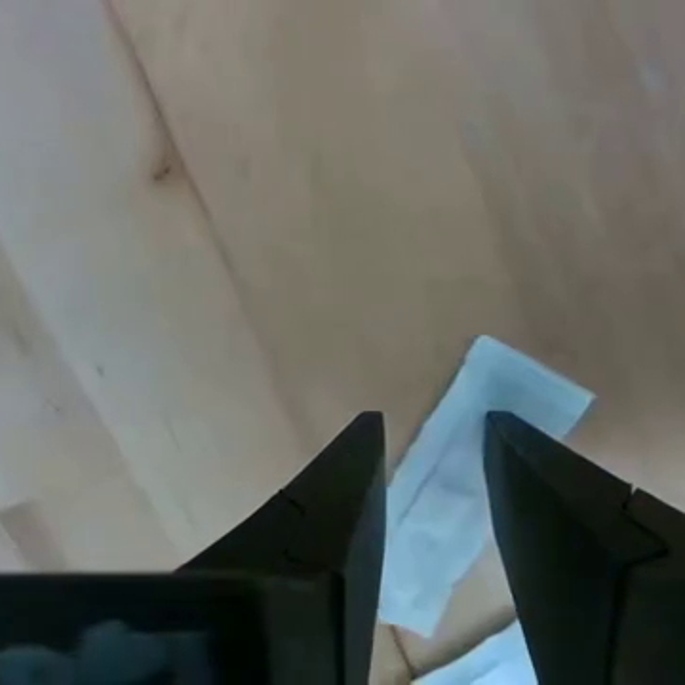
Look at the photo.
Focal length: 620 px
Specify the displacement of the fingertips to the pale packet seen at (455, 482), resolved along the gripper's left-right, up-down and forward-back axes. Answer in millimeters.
1mm right, then 7mm down, then 1mm forward
